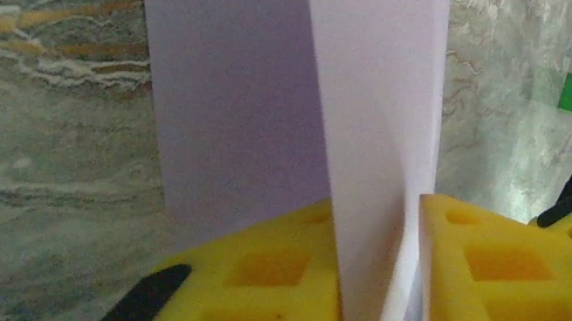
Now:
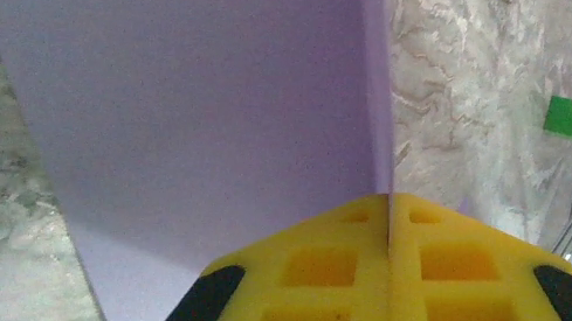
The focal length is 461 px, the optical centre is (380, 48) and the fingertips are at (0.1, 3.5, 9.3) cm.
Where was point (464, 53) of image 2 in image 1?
[493, 42]
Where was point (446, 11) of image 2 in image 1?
out of view
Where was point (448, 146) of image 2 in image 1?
[471, 143]
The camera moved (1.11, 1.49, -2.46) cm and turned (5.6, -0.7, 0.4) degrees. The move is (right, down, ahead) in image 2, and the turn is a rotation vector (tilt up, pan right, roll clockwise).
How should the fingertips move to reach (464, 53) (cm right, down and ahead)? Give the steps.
Match in image 1: (493, 42)
Lens distortion: small
With the camera's turn undone = (493, 42) rotated by (-5.6, 0.7, -0.4) degrees = (500, 86)
Parallax in x = 500 - 464 = 36 px
Pixels from centre = 500 - 380 = 120 px
Depth = (focal length * move right - pixels from centre * move ahead) / parallax = (461 * 1.11 - 120 * (-2.46)) / 36 = (511.71 - (-295.2)) / 36 = 806.91 / 36 = 22.4 cm
Right of the camera = (x - centre x) * depth / focal length = (464 - 380) * 22.4 / 461 = 4.1 cm
Down from the camera = (y - centre y) * depth / focal length = (53 - 48) * 22.4 / 461 = 0.2 cm
Offset = (right, down, depth) - fingertips = (4.1, 0.2, 22.4) - (0.1, 3.5, 9.3) = (4.0, -3.3, 13.1) cm
Between the fingers? no
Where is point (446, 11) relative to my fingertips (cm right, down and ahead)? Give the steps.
Match in image 1: out of view, so can't triangulate
Depth by eye: about 20.7 cm
Right of the camera = (x - centre x) * depth / focal length = (446 - 380) * 20.7 / 461 = 3.0 cm
Down from the camera = (y - centre y) * depth / focal length = (11 - 48) * 20.7 / 461 = -1.7 cm
Offset = (right, down, depth) - fingertips = (3.0, -1.7, 20.7) - (0.1, 3.5, 9.3) = (2.9, -5.2, 11.4) cm
Between the fingers? no
